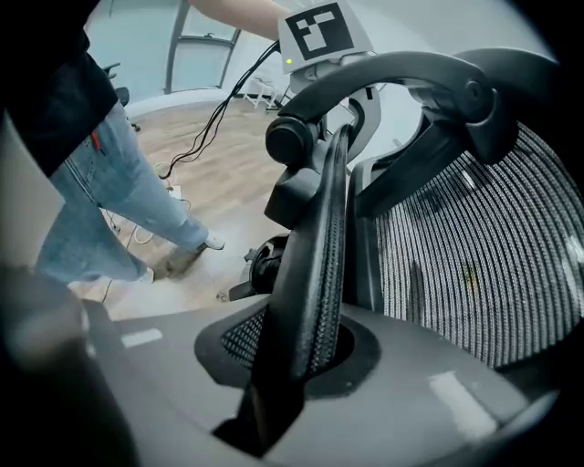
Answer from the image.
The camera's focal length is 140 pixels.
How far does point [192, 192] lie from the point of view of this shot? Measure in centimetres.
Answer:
Around 96.9 cm
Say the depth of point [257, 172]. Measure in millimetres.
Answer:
Around 1391 mm
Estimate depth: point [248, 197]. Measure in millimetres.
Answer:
Around 1220 mm
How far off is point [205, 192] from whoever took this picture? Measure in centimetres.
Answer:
Around 102.8 cm
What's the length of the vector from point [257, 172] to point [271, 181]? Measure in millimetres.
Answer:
Around 172 mm
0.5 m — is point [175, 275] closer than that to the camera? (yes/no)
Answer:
No
